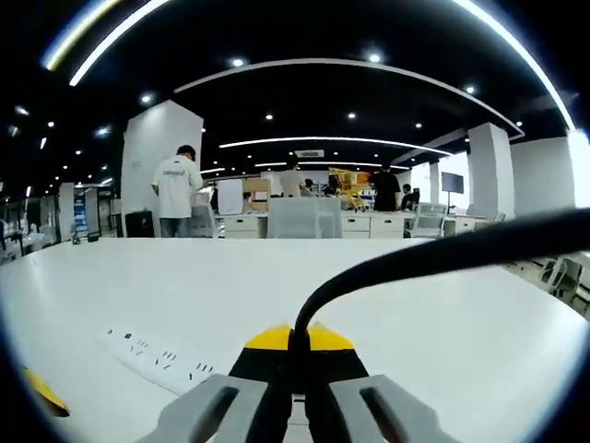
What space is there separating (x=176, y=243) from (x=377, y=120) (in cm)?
451.8

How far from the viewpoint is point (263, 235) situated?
2170mm

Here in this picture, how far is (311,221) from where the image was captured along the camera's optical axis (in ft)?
3.856

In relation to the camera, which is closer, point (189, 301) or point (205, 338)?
point (205, 338)

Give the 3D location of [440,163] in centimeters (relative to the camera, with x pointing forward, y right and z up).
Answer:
(468.2, 451.4, 225.4)

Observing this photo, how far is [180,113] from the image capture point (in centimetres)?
214.6

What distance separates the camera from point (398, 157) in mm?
4800

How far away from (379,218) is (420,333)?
191.1 cm

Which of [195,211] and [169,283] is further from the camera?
[195,211]

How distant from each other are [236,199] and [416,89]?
130.63 inches

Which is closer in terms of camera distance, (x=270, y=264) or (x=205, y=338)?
(x=205, y=338)

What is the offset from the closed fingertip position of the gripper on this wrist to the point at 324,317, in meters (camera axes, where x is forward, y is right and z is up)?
(0.095, 0.022, -0.046)

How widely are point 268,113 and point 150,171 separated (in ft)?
8.734

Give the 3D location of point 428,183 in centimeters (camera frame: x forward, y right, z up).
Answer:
(477.0, 390.9, 154.9)

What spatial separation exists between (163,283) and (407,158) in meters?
6.059

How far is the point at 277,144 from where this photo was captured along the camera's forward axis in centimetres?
487.2

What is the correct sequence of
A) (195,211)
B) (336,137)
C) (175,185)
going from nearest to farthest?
(175,185) → (195,211) → (336,137)

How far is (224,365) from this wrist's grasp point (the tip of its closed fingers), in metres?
0.099

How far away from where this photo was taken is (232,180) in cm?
203.0

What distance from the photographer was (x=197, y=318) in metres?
0.207

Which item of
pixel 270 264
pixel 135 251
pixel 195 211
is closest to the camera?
pixel 270 264

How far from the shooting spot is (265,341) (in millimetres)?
84

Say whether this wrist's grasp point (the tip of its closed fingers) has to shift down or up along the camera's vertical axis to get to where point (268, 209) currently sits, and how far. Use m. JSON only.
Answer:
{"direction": "up", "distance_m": 0.207}

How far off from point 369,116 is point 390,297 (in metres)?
4.390

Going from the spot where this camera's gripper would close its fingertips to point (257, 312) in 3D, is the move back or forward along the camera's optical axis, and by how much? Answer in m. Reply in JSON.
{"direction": "forward", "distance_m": 0.107}

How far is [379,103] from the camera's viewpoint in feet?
9.416

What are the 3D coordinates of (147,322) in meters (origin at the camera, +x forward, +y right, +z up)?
(0.174, -0.193, -0.112)
